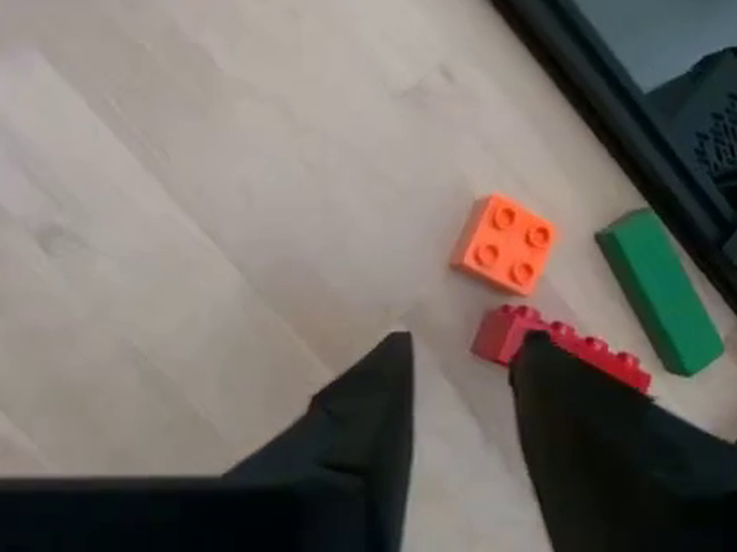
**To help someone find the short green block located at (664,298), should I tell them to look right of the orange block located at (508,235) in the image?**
Yes

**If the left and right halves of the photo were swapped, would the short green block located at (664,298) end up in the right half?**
No

